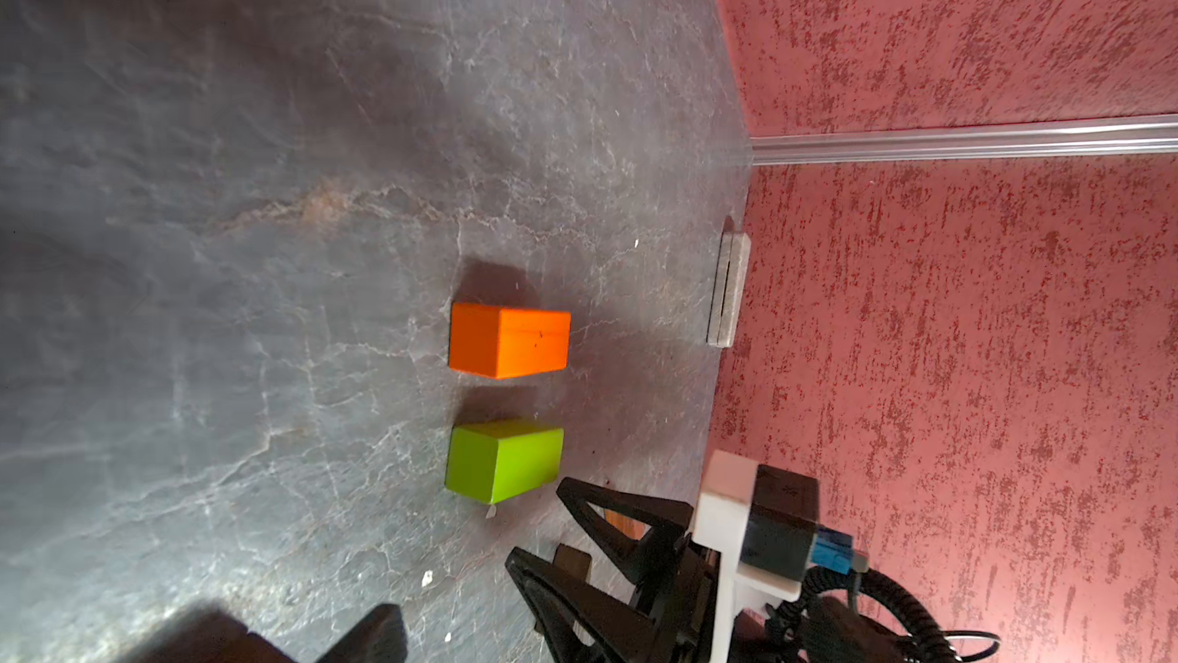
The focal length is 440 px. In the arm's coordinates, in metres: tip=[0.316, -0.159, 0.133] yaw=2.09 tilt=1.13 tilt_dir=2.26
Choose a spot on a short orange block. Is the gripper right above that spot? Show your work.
Short orange block: pixel (508, 342)
Spot straight below the gripper: (269, 483)
Gap right in the picture ~ 0.089 m
Gap up in the picture ~ 0.026 m
Picture right, in the arm's axes = (cos(yaw), sin(yaw)) = (cos(2.09), sin(2.09)) = (-0.496, 0.868)
Picture up, in the arm's axes = (-sin(yaw), cos(yaw)) = (-0.868, -0.496)
Move = gap right * picture right + gap up * picture up = 0.089 * (-0.496, 0.868) + 0.026 * (-0.868, -0.496) = (-0.067, 0.064) m
Target = tip + move = (0.316, -0.159) + (-0.067, 0.064) = (0.249, -0.095) m
Distance to move = sqrt((-0.067)**2 + 0.064**2) = 0.093 m
Lined up (within 0.02 m)? 0.093 >= 0.02, so no
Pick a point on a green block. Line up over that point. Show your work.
Green block: pixel (503, 454)
Spot straight below the gripper: (269, 483)
Gap right in the picture ~ 0.081 m
Gap up in the picture ~ -0.022 m (as if seen from straight overhead; perspective puts the point's pixel above the landing spot)
Picture right, in the arm's axes = (cos(yaw), sin(yaw)) = (cos(2.09), sin(2.09)) = (-0.496, 0.868)
Picture up, in the arm's axes = (-sin(yaw), cos(yaw)) = (-0.868, -0.496)
Move = gap right * picture right + gap up * picture up = 0.081 * (-0.496, 0.868) + (-0.022) * (-0.868, -0.496) = (-0.021, 0.081) m
Target = tip + move = (0.316, -0.159) + (-0.021, 0.081) = (0.295, -0.078) m
Distance to move = sqrt((-0.021)**2 + 0.081**2) = 0.084 m
Lined up to begin with (within 0.02 m)? 0.084 >= 0.02, so no
